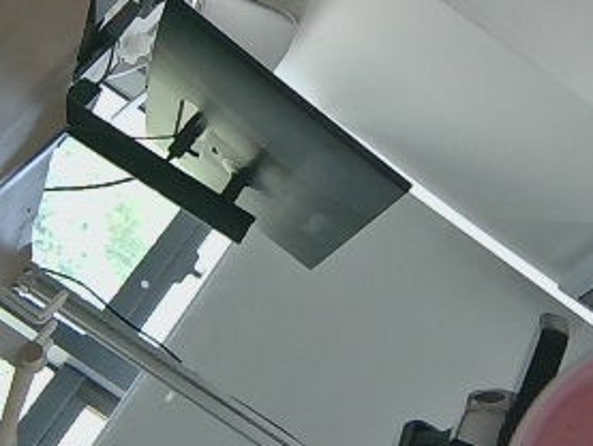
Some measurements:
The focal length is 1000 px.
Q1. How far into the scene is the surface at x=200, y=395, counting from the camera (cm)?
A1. 138.3 centimeters.

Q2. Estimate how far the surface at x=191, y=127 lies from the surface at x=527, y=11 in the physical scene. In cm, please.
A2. 140.5 centimeters.

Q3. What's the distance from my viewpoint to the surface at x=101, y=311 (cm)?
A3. 138.8 centimeters.

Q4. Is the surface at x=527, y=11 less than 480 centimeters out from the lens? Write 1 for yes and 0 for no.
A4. 1

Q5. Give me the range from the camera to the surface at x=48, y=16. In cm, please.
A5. 81.5 centimeters.

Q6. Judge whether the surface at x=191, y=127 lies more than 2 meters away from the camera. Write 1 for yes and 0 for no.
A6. 0

